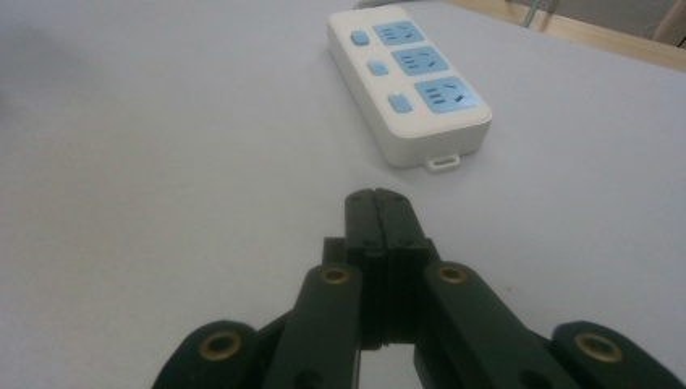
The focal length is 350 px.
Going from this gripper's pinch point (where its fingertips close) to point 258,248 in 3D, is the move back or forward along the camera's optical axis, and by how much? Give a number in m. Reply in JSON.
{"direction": "forward", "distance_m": 0.083}

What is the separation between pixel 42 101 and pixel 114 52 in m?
0.076

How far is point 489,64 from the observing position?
12.16 inches

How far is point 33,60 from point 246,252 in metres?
0.289

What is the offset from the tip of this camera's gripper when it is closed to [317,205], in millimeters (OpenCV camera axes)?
(-23, -2, 102)

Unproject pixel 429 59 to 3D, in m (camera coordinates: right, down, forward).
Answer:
(0.065, -0.100, 0.258)

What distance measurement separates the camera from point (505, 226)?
20.6 cm

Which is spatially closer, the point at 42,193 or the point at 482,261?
the point at 482,261

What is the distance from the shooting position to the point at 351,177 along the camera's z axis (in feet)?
0.746

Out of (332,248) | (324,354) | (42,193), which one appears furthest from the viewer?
(42,193)

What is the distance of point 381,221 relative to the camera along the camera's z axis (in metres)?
0.095

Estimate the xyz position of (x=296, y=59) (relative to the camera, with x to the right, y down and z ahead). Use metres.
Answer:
(-0.040, -0.121, 0.311)

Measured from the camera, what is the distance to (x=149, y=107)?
269 millimetres

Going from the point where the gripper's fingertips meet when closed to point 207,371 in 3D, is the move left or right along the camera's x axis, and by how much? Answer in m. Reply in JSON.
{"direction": "left", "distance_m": 0.029}

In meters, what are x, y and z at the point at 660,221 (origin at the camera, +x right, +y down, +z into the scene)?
(0.191, 0.015, 0.209)

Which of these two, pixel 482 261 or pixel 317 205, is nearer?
pixel 482 261

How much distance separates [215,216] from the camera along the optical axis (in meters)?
0.209

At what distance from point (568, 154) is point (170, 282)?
0.867 feet

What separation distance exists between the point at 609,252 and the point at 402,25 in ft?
0.724

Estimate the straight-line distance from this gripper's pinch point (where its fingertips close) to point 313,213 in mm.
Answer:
101

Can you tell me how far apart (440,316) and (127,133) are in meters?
0.264

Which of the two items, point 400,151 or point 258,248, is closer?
point 258,248

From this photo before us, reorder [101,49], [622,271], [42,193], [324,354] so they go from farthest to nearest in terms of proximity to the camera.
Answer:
[101,49] > [42,193] > [622,271] > [324,354]

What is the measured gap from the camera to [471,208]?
0.700 ft

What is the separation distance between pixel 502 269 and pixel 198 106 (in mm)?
240

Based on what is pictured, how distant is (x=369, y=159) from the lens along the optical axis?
0.237 m

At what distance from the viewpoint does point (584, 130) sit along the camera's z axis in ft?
0.843
